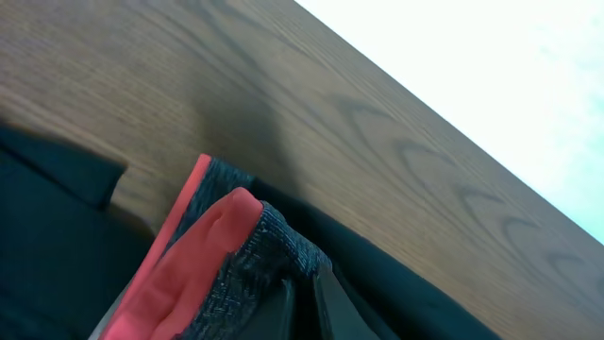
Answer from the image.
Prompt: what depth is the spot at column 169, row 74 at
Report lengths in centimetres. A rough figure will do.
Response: The camera is 27 cm from the spot at column 169, row 74.

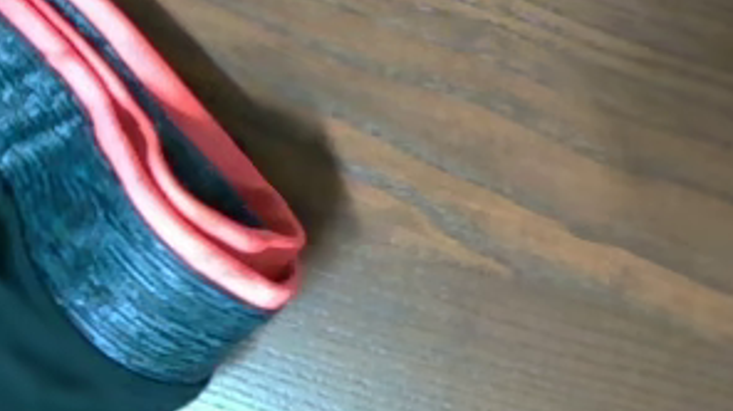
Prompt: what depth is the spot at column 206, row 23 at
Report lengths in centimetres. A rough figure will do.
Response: The camera is 28 cm from the spot at column 206, row 23.

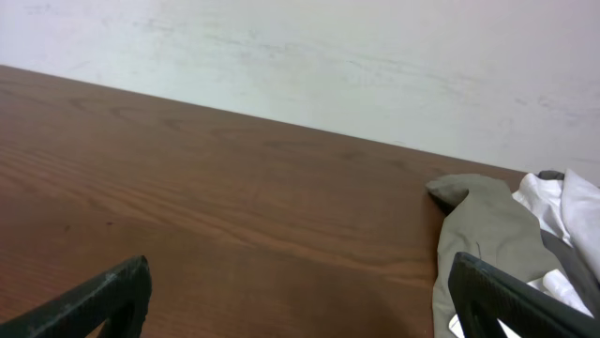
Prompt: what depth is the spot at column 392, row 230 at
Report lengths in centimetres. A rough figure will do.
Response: The camera is 38 cm from the spot at column 392, row 230.

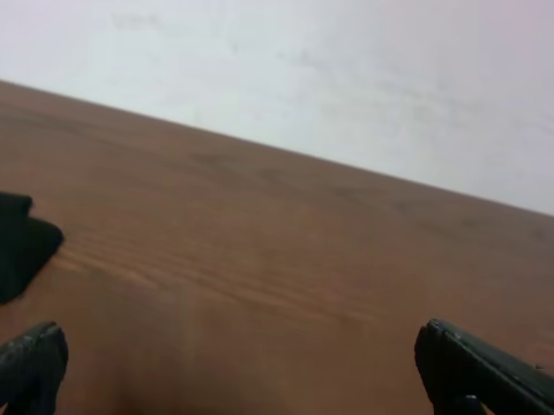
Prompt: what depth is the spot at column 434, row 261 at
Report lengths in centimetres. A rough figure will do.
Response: The camera is 47 cm from the spot at column 434, row 261.

